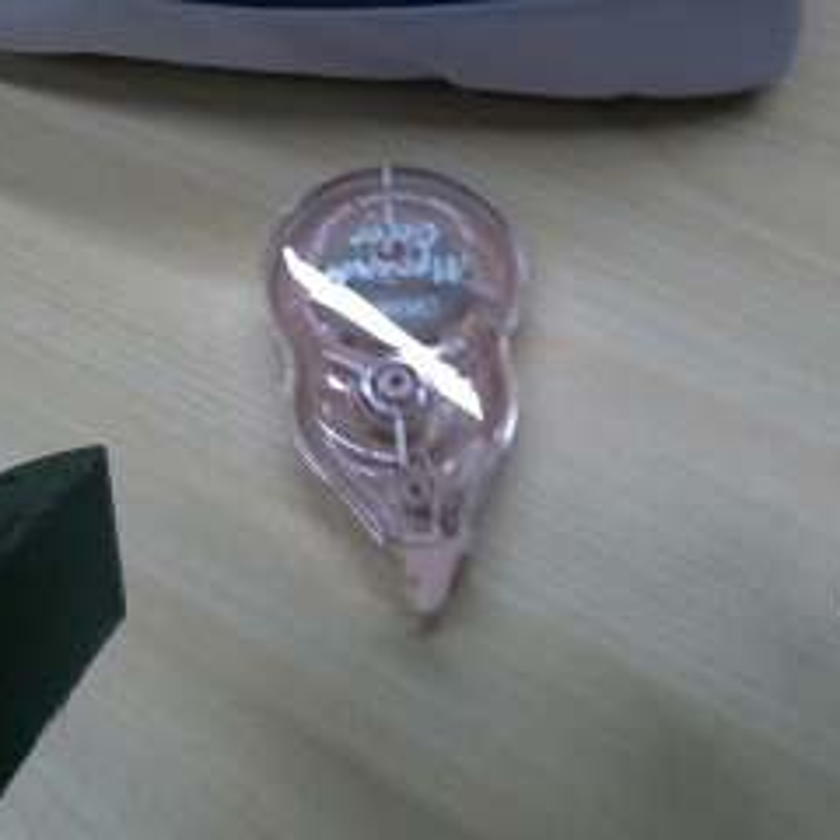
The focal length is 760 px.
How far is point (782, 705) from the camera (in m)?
0.132
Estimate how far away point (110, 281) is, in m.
0.165
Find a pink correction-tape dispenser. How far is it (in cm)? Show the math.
Pixel: (397, 257)
Endpoints: (287, 388), (514, 398)
Size in the image = √((514 - 287)² + (398 - 388)²) = 227 px
Physical size ≈ 4.5 cm
Distance = focal length · physical size / size in the image = 760 · 4.5 / 227 = 15.1 cm
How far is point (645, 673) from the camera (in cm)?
13.4
